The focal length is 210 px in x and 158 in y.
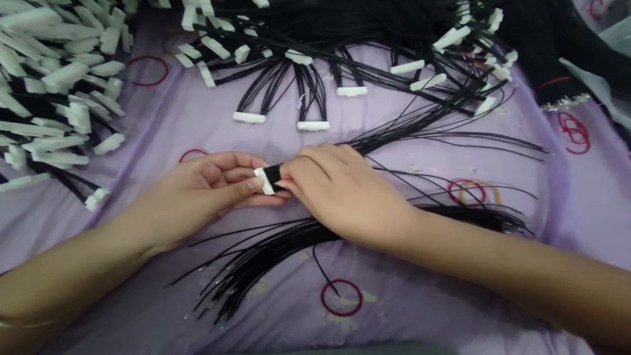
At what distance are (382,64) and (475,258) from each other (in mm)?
260

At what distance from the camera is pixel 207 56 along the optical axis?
21.1cm

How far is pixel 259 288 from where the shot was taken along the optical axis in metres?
0.186

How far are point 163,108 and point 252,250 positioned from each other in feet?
0.670

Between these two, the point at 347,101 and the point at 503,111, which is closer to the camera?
the point at 347,101

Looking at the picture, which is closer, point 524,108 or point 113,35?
point 113,35

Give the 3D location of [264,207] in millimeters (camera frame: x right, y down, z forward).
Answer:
(-49, 37, 197)

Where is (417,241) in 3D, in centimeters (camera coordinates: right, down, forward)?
(6.9, 5.7, 15.2)

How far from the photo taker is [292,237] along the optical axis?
197 millimetres

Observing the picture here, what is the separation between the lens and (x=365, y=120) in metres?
0.222

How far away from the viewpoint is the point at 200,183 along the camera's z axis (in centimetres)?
15.0

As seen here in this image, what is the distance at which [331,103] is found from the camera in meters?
0.222

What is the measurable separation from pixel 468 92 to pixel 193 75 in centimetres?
29.8

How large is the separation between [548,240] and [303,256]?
24.2cm

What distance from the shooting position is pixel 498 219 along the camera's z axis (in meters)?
0.224

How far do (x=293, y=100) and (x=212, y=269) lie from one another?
227mm

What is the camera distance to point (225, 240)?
0.190 meters

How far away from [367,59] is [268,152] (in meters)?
0.183

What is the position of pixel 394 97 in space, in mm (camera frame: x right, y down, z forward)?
(87, -119, 234)

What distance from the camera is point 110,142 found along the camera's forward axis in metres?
0.178

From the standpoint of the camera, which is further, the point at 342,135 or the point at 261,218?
the point at 342,135
